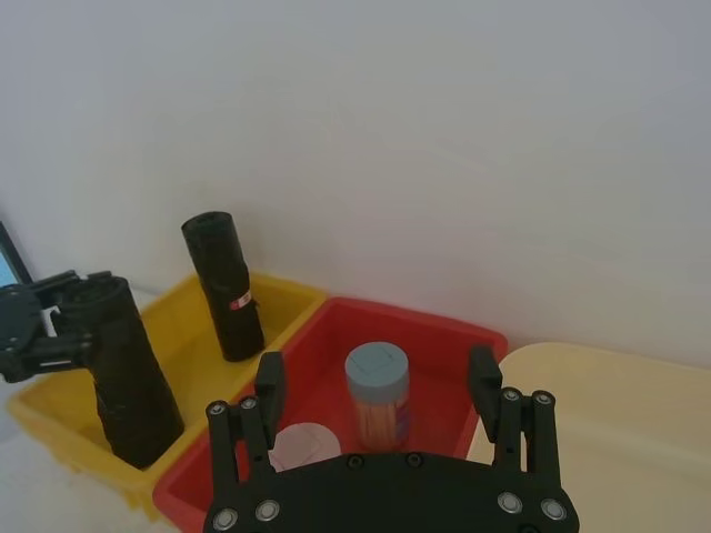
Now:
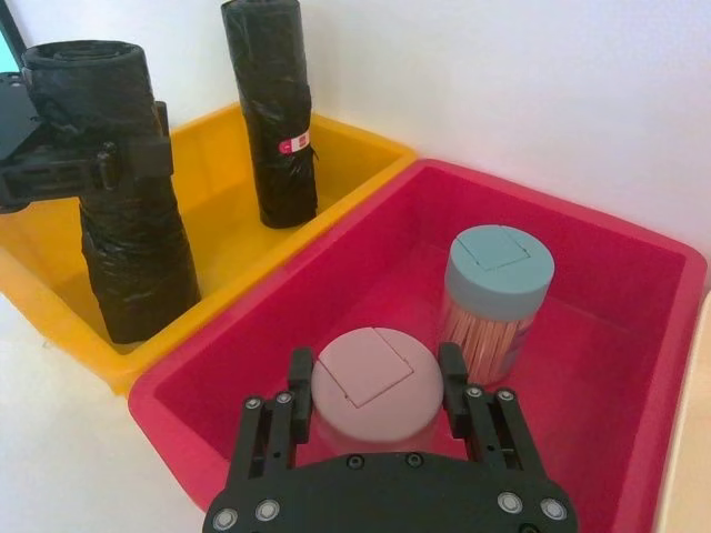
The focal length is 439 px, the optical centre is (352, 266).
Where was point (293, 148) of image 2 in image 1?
[240, 304]
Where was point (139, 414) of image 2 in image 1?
[161, 506]
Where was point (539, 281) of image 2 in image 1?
[400, 373]
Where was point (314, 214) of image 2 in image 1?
[263, 347]
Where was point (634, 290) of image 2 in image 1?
hidden
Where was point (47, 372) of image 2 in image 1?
[74, 505]
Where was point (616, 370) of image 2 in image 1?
hidden
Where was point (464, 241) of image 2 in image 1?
[354, 357]
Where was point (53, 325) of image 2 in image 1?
[93, 462]
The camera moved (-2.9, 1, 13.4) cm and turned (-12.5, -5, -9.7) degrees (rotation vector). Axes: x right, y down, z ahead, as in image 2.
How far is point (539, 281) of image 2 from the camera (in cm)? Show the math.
In image 1: (400, 373)
Lens distortion: small
Corrected for the turn = (400, 373) rotated by (12.5, 5, 9.7) degrees = (427, 286)
Shift in x = 427 − 539 = -112 px
Pixels from centre = 427 − 352 = 75 px
Depth = (focal length × move right − pixels from centre × move ahead) ÷ shift = (439 × (-2.9) − 75 × 13.4) ÷ (-112) = (-1273.1 − 1005) ÷ (-112) = -2278.1 ÷ (-112) = 20.3 cm
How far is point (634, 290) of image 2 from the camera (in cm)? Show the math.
In image 1: hidden, so can't triangulate
Depth by eye ≈ 25.4 cm
